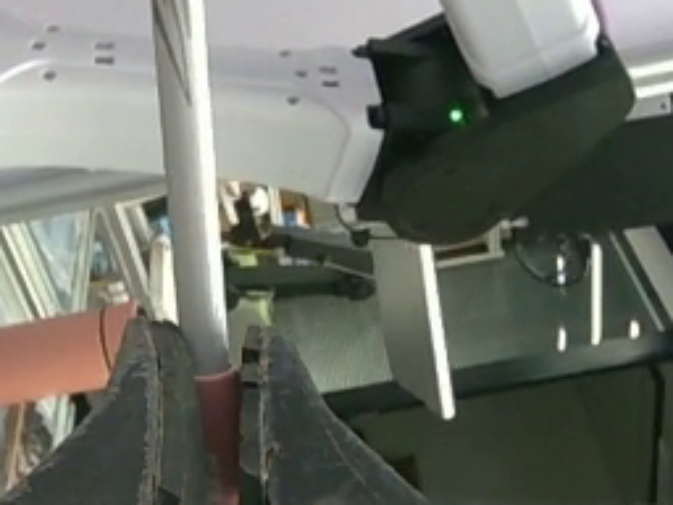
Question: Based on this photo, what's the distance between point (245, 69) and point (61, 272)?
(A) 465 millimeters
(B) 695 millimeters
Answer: (B)

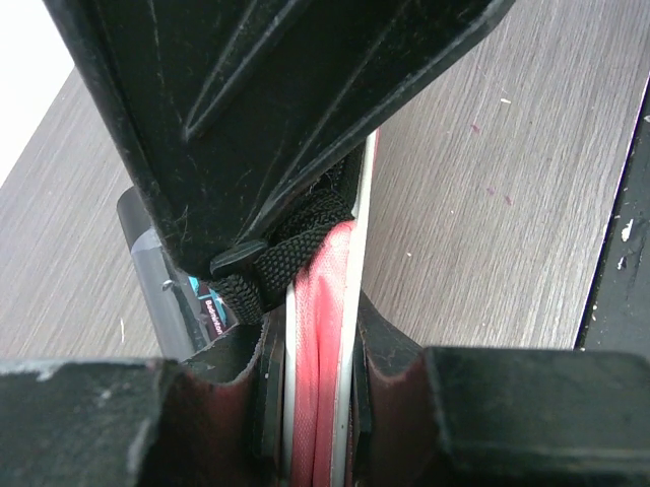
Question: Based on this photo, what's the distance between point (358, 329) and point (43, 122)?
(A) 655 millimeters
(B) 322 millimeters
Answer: (A)

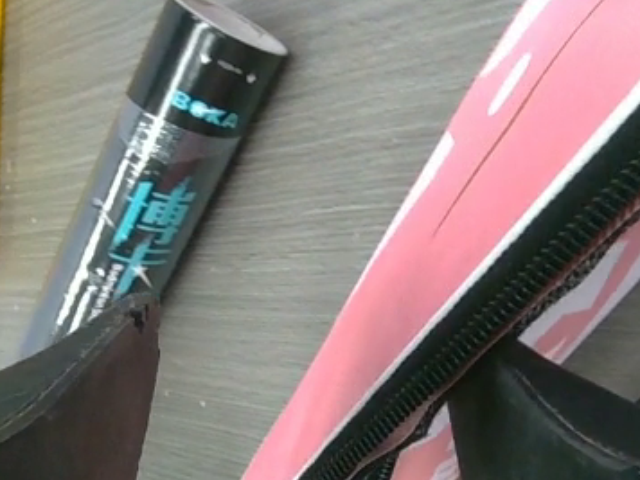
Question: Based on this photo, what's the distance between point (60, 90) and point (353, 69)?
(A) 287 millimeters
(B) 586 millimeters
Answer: (A)

